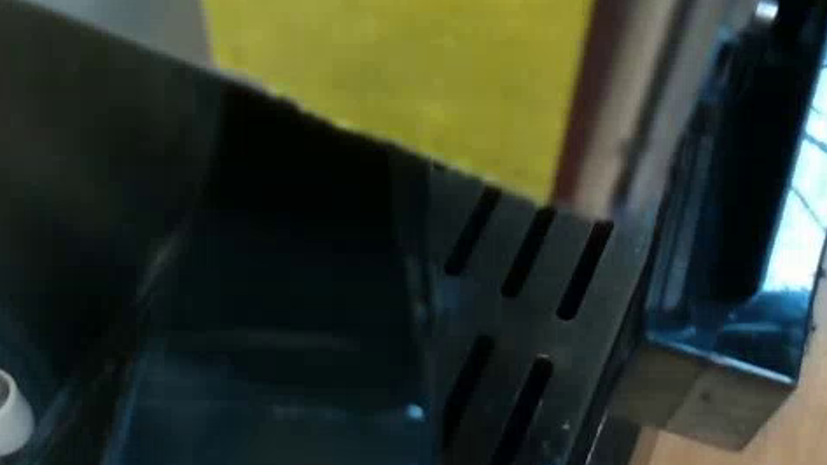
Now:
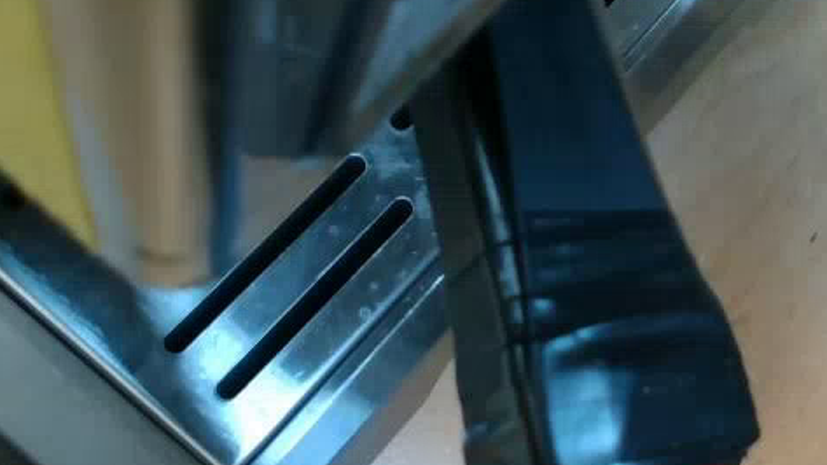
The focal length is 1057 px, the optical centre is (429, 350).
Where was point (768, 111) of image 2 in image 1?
hidden
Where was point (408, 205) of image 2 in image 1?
[547, 361]
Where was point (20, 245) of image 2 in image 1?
out of view
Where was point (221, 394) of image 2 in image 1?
out of view
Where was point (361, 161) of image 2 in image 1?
[488, 339]
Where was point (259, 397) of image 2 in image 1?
out of view
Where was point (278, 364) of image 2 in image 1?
out of view
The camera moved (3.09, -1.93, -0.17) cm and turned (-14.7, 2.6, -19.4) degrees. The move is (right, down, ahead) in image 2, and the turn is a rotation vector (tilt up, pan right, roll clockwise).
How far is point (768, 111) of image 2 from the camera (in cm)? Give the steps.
Match in image 1: hidden, so can't triangulate
Depth: about 35.9 cm
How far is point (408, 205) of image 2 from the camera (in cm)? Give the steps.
Match in image 1: (547, 361)
Lens distortion: small
Without the rotation = (547, 361) rotated by (14.7, -2.6, 19.4) degrees = (538, 122)
Disparity in x = 538 - 408 = 130 px
Pixels from centre = 538 - 429 = 109 px
Depth = (focal length * move right - pixels from centre * move ahead) / disparity = (1057 * 3.09 - 109 * (-0.17)) / 130 = (3266.13 - (-18.53)) / 130 = 3284.66 / 130 = 25.3 cm
